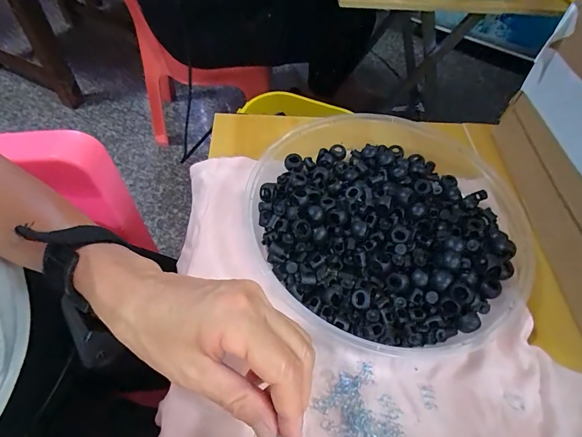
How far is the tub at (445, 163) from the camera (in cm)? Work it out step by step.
Edges: (278, 139), (526, 300)
True size: about 26.9 cm
Apparent size = sqrt((526 - 278)^2 + (300 - 139)^2) = 296 px
Focal length: about 350 px
Distance = focal length * true size / apparent size = 350 * 26.9 / 296 = 31.8 cm
